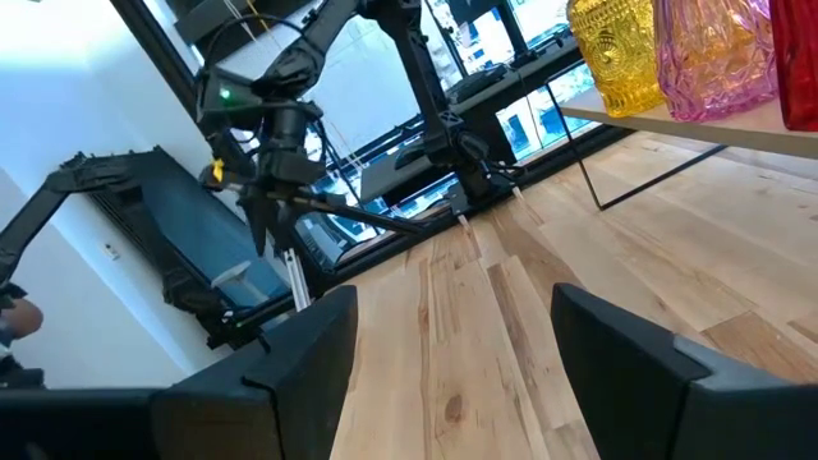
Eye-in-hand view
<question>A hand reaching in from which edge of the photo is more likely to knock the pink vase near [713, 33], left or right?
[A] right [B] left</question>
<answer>[A] right</answer>
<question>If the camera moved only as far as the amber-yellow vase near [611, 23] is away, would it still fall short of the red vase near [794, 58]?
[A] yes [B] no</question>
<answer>[B] no</answer>
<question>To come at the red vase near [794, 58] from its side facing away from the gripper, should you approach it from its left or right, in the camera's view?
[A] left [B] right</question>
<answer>[B] right</answer>
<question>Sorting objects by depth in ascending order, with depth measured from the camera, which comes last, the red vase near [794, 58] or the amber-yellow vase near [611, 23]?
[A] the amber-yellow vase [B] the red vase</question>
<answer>[A] the amber-yellow vase</answer>
